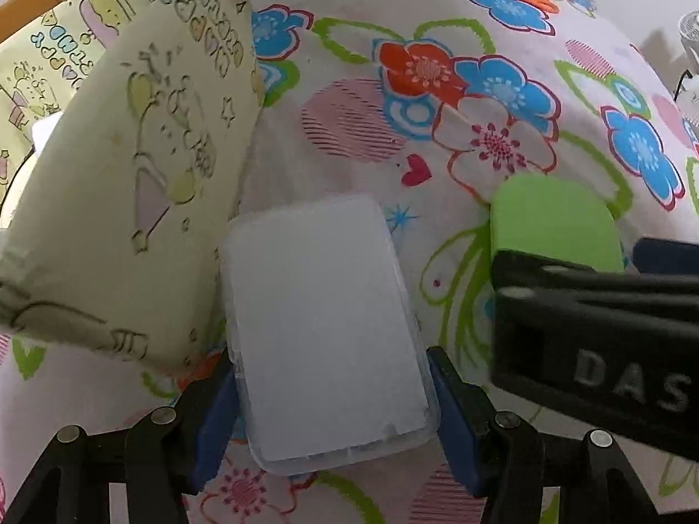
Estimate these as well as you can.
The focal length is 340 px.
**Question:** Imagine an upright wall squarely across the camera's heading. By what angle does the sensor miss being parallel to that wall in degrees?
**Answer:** 69

